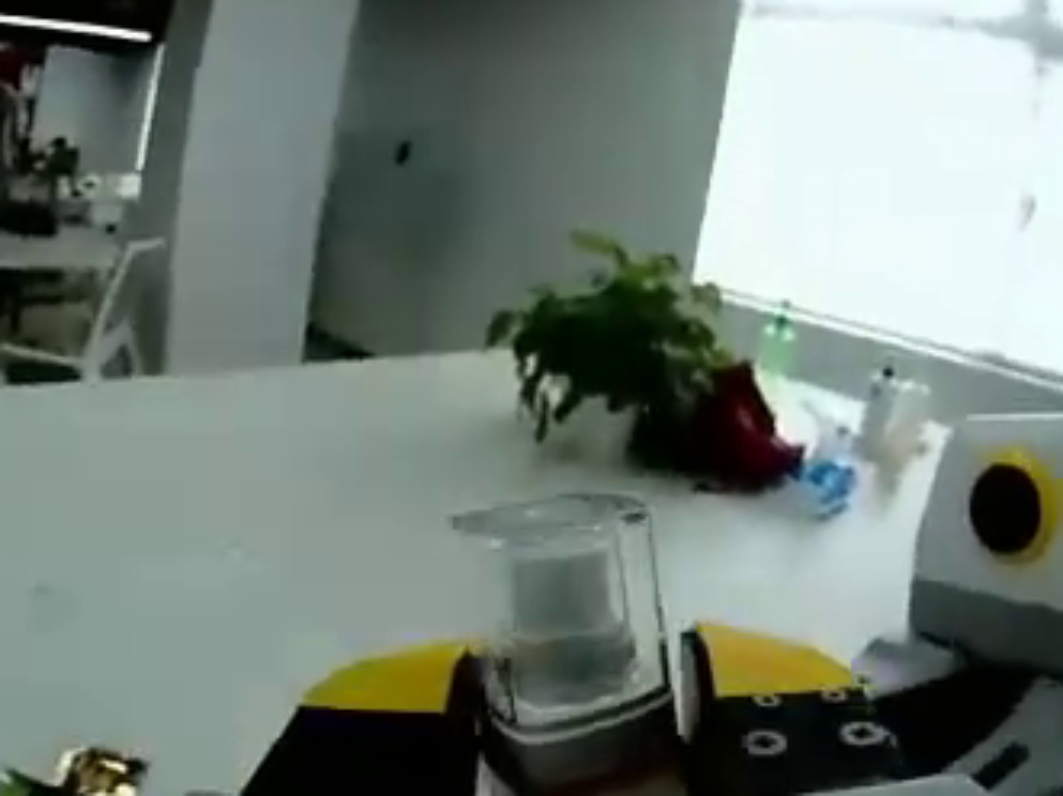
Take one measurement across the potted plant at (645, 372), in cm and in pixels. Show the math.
Physical size: about 33.1 cm
Opposite edges: (535, 428), (718, 336)
Size in the image = sqrt((718 - 535)^2 + (428 - 336)^2) = 205 px
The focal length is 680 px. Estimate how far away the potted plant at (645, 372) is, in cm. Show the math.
Distance = focal length * physical size / size in the image = 680 * 33.1 / 205 = 109.8 cm
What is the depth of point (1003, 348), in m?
1.96
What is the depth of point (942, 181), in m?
2.06
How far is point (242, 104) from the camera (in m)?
2.60
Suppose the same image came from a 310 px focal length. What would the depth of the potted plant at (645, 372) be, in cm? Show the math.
Distance = focal length * physical size / size in the image = 310 * 33.1 / 205 = 50.1 cm
